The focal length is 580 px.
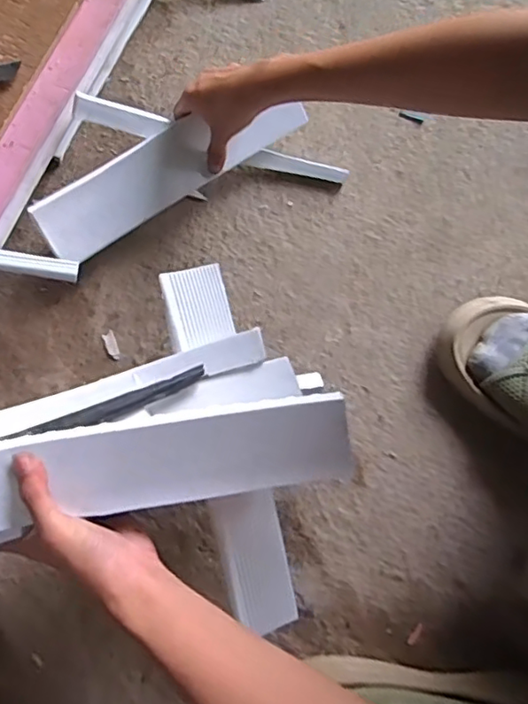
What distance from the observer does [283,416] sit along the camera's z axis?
403 mm

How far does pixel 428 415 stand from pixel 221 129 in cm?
32.2

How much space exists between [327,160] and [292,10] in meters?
0.171

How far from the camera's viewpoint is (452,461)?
0.585m

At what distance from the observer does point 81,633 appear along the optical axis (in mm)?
547

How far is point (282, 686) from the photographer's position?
36.4 centimetres

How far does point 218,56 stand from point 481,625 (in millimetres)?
574

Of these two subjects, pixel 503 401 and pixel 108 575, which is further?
pixel 503 401

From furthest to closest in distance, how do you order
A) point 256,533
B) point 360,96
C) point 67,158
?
point 67,158
point 256,533
point 360,96

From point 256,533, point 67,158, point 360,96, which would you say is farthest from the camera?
point 67,158

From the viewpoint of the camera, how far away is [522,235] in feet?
1.917

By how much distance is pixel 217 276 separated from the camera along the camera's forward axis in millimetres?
468

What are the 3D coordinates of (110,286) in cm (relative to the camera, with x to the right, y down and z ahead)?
(-15.0, -6.8, 54.8)

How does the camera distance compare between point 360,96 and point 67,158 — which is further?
point 67,158

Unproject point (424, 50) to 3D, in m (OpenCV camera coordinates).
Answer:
(0.103, -0.195, 0.348)

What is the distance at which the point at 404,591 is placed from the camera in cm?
57.9

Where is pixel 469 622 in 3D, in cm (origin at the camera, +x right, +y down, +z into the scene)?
(16.7, 21.2, 58.5)

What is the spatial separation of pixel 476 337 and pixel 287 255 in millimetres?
181

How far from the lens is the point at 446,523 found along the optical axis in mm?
584

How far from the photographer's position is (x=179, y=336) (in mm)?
459

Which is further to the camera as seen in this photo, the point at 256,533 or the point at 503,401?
the point at 503,401

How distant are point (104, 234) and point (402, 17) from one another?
39.1 cm

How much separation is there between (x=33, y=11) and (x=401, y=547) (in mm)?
590
